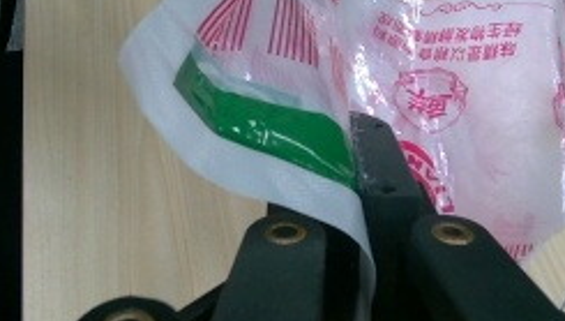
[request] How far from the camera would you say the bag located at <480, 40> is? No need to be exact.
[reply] 14 cm
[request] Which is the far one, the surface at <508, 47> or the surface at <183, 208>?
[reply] the surface at <183, 208>
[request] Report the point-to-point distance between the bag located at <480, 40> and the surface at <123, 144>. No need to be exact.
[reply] 22 cm
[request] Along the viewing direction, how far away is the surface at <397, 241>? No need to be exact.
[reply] 8 cm
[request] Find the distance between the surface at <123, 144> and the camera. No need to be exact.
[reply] 29 cm
